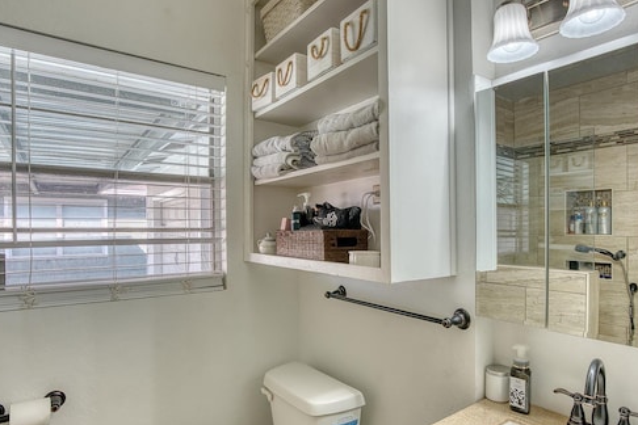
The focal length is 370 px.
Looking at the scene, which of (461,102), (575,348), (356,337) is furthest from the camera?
(356,337)

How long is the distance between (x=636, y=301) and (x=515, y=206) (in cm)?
40

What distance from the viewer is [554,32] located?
3.35ft

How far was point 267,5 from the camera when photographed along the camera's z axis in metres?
1.67

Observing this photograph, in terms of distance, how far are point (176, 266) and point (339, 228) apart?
753 millimetres

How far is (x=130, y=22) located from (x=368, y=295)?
140cm

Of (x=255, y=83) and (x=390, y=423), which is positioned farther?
(x=255, y=83)

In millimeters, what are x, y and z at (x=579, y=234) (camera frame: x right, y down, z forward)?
(708, 59, 926)

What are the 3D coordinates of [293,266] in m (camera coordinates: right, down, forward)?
(-0.09, 0.20, 1.35)

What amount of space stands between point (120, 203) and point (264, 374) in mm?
972

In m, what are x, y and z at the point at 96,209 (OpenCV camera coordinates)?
(-0.81, -0.01, 1.48)

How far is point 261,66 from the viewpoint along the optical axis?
1.82 meters

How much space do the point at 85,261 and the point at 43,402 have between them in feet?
1.55

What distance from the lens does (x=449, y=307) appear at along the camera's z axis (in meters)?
1.14

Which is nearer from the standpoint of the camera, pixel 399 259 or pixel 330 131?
pixel 399 259

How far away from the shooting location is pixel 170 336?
1.56 m

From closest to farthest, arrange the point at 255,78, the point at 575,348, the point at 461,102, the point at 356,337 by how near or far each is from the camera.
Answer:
1. the point at 575,348
2. the point at 461,102
3. the point at 356,337
4. the point at 255,78

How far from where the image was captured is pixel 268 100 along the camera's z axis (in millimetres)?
1602

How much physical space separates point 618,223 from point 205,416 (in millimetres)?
1685

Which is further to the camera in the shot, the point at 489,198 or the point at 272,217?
the point at 272,217

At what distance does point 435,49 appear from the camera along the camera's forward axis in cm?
112

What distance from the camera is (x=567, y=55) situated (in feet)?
3.22

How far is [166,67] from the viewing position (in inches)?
64.1
